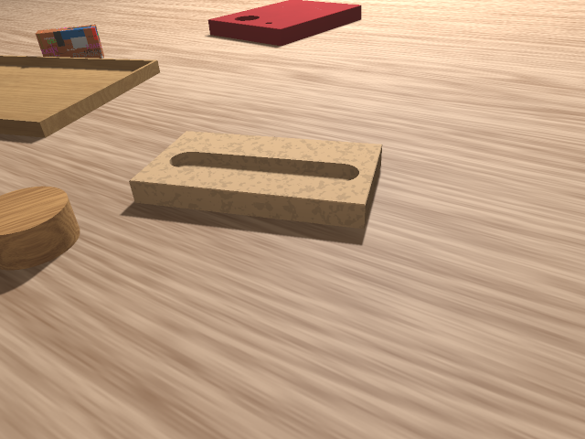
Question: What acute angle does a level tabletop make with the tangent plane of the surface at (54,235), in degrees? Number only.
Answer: 90

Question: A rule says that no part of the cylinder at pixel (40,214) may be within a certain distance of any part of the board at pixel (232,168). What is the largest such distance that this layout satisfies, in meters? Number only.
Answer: 0.034

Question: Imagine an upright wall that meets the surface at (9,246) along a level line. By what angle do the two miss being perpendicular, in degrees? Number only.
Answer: 90

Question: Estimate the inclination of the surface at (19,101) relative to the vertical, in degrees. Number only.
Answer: 90

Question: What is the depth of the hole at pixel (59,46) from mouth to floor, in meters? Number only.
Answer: 0.004

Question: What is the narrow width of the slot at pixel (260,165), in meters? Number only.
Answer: 0.022

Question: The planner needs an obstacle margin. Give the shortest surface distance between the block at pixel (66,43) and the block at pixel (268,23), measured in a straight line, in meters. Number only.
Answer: 0.151

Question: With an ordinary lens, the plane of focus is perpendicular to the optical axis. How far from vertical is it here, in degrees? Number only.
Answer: 34

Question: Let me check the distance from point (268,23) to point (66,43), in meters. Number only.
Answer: 0.251

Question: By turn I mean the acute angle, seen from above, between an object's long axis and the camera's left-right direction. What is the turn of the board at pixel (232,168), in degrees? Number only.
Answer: 16

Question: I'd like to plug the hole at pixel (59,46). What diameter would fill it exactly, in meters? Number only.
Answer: 0.018

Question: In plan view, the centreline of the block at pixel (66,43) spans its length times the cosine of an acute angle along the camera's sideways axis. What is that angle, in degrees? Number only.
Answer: 16

